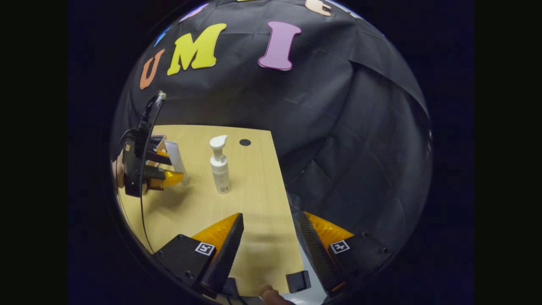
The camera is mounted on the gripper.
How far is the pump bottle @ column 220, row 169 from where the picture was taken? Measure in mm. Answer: The camera is 306 millimetres from the pump bottle @ column 220, row 169.
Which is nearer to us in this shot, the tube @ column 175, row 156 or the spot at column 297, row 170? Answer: Pretty sure it's the tube @ column 175, row 156.
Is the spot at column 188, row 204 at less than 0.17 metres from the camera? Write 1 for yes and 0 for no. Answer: 0
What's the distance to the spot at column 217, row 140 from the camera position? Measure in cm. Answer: Looks like 27.5 centimetres.
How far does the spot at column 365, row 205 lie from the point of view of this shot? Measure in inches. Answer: The camera is 22.4 inches from the spot at column 365, row 205.
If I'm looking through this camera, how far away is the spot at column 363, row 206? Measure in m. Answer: The spot at column 363, row 206 sits about 0.581 metres away.
